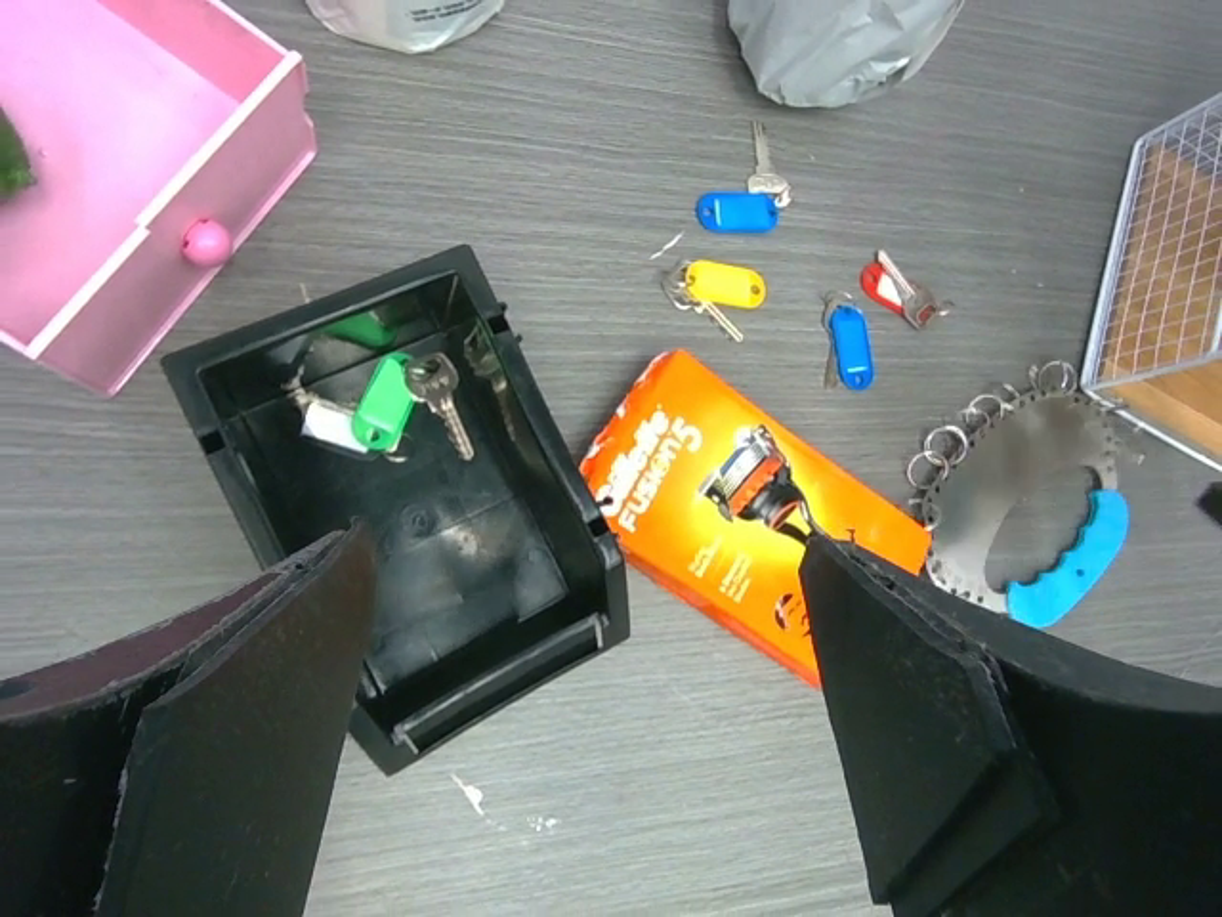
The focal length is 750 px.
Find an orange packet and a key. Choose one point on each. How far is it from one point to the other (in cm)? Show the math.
Orange packet: pixel (663, 469), depth ≈ 36.5 cm
Key: pixel (430, 373), depth ≈ 34.9 cm
Difference in the image plane ≈ 11.8 cm
Depth difference = 36.5 − 34.9 = 1.6 cm
Straight-line distance = √(difference in the image plane² + depth difference²) = √(11.8² + 1.6²) = 11.9 cm
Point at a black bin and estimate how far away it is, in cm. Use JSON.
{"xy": [503, 591], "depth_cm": 35.4}
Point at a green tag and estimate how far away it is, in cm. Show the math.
Location: (384, 411)
Edge pixels: (367, 448), (407, 357)
Apparent size = √((407 − 367)² + (448 − 357)²) = 99 px
True size ≈ 4.6 cm
Distance from the camera = focal length × true size ÷ apparent size = 750 × 4.6 ÷ 99 = 34.8 cm
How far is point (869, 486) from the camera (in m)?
0.42
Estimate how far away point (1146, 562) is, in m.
0.47
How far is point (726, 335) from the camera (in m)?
0.41
